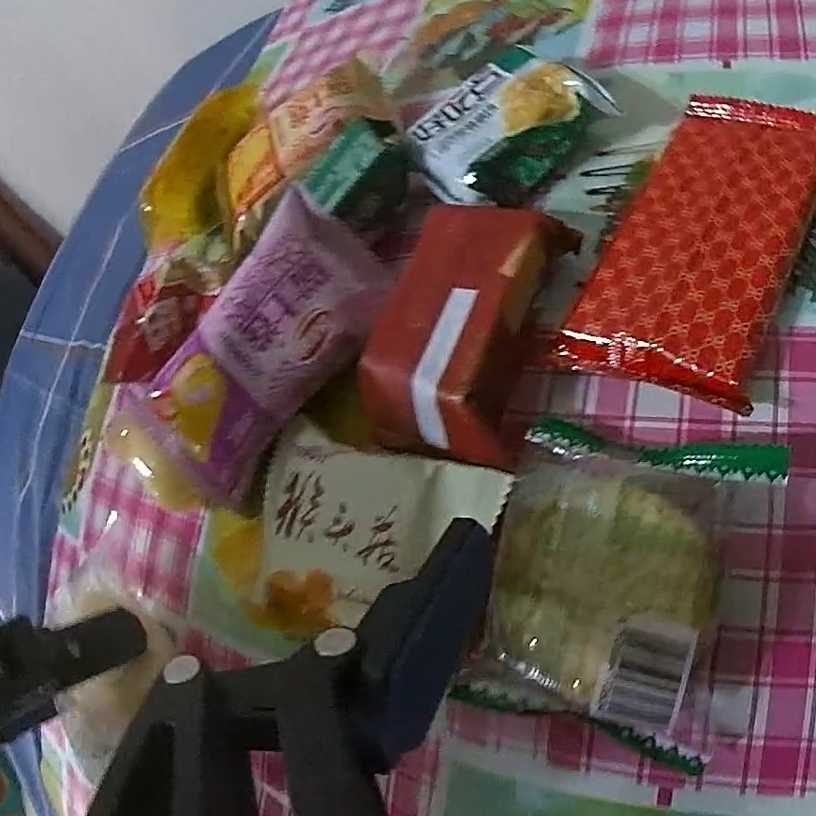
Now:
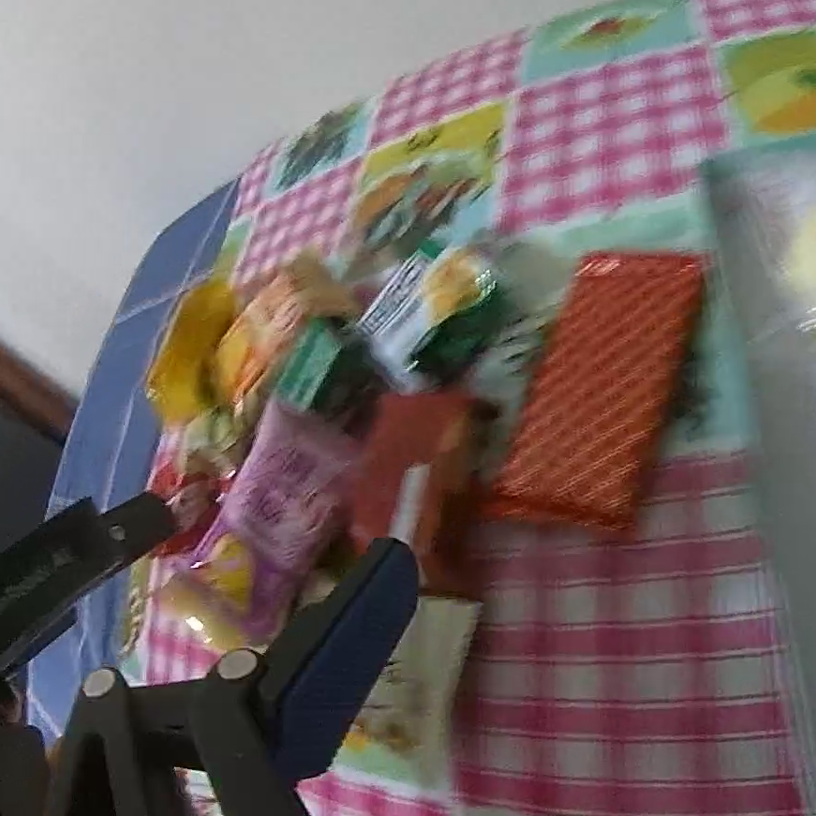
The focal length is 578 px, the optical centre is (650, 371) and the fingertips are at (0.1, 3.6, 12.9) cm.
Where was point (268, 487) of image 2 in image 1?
[262, 299]
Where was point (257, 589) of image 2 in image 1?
[222, 430]
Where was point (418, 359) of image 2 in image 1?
[479, 173]
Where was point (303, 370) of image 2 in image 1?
[332, 170]
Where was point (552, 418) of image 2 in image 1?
[642, 260]
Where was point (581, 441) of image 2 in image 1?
[678, 290]
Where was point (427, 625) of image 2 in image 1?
[443, 496]
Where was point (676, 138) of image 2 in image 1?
[803, 9]
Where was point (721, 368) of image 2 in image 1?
out of view
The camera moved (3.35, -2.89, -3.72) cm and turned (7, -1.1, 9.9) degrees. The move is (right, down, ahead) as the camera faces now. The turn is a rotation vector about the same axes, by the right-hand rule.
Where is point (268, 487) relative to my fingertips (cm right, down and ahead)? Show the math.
In image 1: (262, 299)
Lens distortion: too large to triangulate
Depth by eye ~ 18.6 cm
Right of the camera ~ -14.9 cm
Down from the camera ~ 4.5 cm
From the fingertips = (right, down, depth) - fingertips = (-14.9, 4.5, 18.6) - (0.1, 3.6, 12.9) = (-15.0, 0.9, 5.7) cm
Between the fingers? no
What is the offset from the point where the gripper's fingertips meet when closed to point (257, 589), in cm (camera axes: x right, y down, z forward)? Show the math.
In image 1: (222, 430)
Lens distortion: too large to triangulate
Depth by eye ~ 17.9 cm
Right of the camera ~ -15.7 cm
Down from the camera ~ 8.7 cm
From the fingertips = (right, down, depth) - fingertips = (-15.7, 8.7, 17.9) - (0.1, 3.6, 12.9) = (-15.8, 5.1, 5.0) cm
Between the fingers? no
